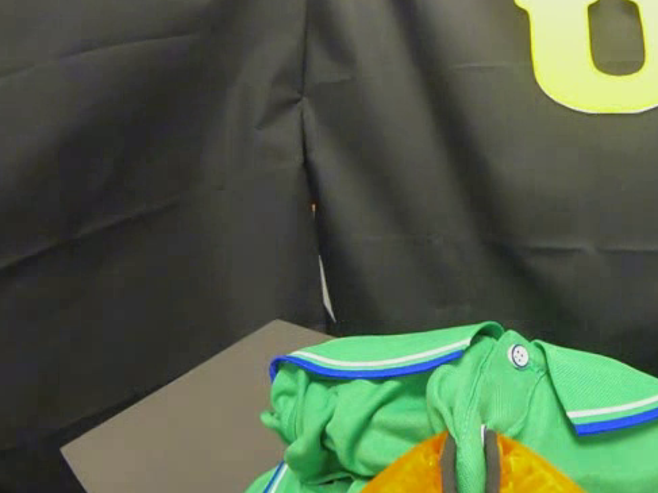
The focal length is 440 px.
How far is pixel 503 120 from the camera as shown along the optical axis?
770 millimetres

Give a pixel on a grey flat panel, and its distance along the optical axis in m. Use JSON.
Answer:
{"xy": [172, 461], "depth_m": 0.305}

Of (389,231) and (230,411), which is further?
(389,231)

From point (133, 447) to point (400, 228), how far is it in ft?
2.468

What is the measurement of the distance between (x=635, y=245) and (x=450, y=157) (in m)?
0.415

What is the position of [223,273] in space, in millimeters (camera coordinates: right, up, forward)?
(-222, -60, 902)

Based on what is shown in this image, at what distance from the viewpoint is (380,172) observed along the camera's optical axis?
0.930 m

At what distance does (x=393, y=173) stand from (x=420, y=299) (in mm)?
324

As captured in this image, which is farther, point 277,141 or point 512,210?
point 277,141

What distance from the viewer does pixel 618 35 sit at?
0.588 meters

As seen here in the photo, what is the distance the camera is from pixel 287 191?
3.131 feet

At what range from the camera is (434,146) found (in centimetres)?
85.9

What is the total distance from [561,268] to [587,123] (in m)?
0.328

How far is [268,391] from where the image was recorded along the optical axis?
38.4 centimetres

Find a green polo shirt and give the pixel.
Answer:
(362, 412)

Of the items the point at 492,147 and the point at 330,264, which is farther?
the point at 330,264

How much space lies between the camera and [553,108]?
706 millimetres

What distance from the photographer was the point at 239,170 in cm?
88.8

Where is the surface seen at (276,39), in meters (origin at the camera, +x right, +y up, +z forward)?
(-0.153, 0.506, 0.873)
